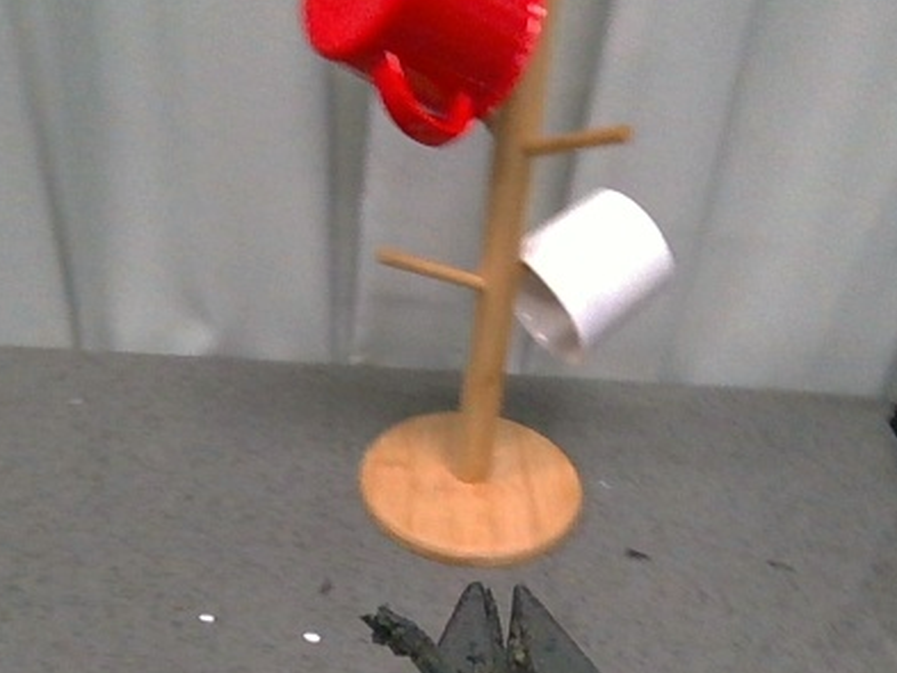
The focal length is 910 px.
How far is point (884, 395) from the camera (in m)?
0.67
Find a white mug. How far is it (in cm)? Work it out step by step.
Pixel: (596, 256)
Opposite edges: (523, 326), (645, 213)
Size in the image = √((645 - 523)² + (326 - 213)²) = 166 px
Physical size ≈ 9.0 cm
Distance from the camera = focal length · physical size / size in the image = 910 · 9.0 / 166 = 49.3 cm
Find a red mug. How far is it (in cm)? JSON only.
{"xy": [430, 5], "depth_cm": 32.4}
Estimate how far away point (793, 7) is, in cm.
51.2
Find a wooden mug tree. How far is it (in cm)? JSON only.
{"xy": [464, 484], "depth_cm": 52.4}
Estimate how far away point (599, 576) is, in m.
0.49
